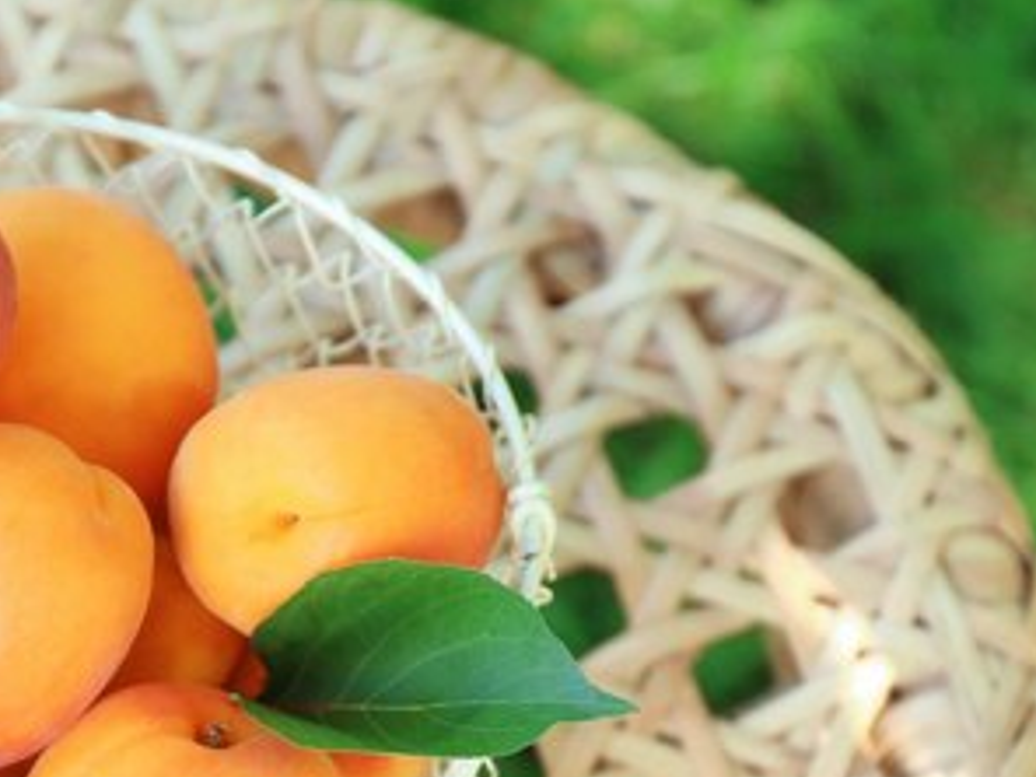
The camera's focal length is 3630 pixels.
<question>Distance of the green leaf at x=418, y=666 from the lens in mm?</question>
<answer>512</answer>
